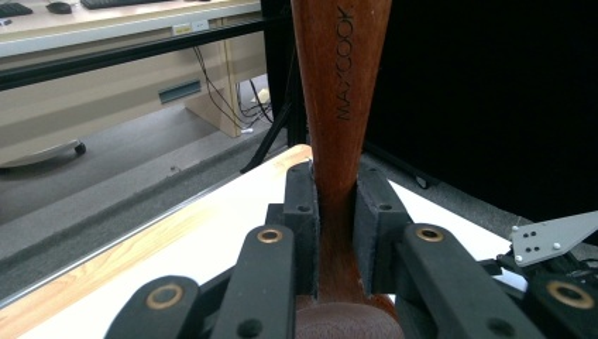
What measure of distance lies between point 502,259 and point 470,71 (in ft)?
2.219

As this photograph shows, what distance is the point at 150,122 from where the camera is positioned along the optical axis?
1.875 m

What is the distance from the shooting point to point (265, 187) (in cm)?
58.3

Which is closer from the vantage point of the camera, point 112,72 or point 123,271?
point 123,271

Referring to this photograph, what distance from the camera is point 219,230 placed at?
0.496 meters

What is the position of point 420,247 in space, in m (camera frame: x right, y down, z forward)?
(0.026, 0.017, 0.065)

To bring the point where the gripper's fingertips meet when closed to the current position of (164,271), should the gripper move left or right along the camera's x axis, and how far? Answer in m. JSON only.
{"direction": "left", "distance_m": 0.201}

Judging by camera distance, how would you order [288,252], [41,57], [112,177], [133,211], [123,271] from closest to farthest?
[288,252] < [123,271] < [41,57] < [133,211] < [112,177]

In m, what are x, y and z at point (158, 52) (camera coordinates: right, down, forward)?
(-0.433, -0.361, 0.946)

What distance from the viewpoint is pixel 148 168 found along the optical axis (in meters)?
1.514

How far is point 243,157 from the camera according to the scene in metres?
1.589

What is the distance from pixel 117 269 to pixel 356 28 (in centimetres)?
50.8

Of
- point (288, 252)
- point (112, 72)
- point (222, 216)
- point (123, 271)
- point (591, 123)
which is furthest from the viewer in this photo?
point (112, 72)

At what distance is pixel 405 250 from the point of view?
6.9cm

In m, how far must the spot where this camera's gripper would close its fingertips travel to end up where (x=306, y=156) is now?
0.552

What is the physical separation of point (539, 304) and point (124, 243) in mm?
546

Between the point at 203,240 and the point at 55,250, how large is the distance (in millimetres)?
1018

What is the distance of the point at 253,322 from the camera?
47 millimetres

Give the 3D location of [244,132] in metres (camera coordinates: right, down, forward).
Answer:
(-0.308, -0.215, 1.783)

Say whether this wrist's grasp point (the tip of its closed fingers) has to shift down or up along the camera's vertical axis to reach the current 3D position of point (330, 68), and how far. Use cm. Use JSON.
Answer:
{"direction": "up", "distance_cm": 3.0}

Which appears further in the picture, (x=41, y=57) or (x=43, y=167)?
(x=43, y=167)

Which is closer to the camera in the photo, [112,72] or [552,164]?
[552,164]

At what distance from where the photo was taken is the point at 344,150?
83 mm

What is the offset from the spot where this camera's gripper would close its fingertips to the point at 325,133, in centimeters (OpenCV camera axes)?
(-0.3, -1.6, -3.2)

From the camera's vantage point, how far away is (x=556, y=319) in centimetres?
5.0

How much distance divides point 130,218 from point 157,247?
0.919 meters
